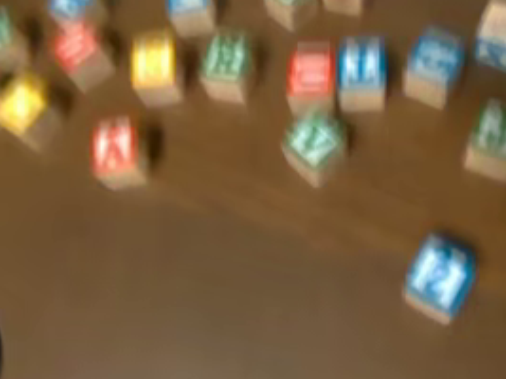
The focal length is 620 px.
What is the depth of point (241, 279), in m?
0.39
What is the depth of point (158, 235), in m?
0.41
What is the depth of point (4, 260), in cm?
42.0
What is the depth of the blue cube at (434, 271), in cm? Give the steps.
Physical size ~ 3.5 cm
Edges: (413, 261), (471, 290)
Apparent size = sqrt((471 - 413)**2 + (290 - 261)**2) = 65 px
Depth = focal length * physical size / apparent size = 620 * 3.5 / 65 = 33.4 cm
